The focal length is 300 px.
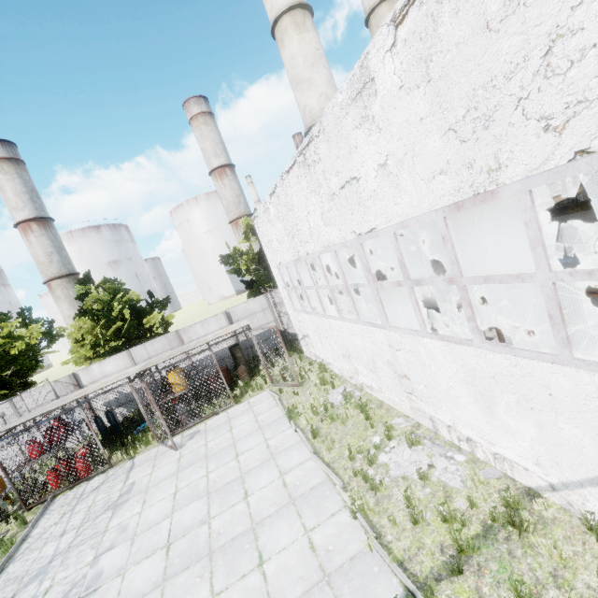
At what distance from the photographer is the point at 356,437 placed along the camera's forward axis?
8375 millimetres

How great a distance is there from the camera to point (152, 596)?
19.7 ft

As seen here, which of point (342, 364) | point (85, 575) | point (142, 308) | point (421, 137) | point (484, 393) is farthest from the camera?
point (142, 308)

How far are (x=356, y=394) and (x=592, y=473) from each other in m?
6.82

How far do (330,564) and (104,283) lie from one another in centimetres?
2008

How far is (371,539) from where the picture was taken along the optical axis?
535 centimetres

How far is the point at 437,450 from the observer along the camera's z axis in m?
6.70

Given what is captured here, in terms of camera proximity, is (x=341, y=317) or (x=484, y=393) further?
(x=341, y=317)

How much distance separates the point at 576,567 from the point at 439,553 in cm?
176

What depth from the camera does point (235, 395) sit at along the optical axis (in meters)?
14.1

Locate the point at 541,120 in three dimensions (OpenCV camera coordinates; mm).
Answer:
(2556, -1886, 3152)

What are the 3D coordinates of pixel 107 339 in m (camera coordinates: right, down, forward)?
(-11.63, 2.47, 18.20)

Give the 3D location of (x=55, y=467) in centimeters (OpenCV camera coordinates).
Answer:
(-940, 651, 1155)

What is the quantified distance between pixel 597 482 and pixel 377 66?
22.7ft

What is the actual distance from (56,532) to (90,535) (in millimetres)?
1835

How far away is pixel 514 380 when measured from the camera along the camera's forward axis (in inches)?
187

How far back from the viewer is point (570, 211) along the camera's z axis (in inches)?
152

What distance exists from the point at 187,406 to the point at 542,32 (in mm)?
14975

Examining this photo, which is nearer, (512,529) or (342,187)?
(512,529)

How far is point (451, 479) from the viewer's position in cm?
604

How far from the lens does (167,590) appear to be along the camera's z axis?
19.7 feet

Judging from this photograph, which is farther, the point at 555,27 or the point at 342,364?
the point at 342,364

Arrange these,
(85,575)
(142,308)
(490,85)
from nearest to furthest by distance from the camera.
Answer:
(490,85)
(85,575)
(142,308)
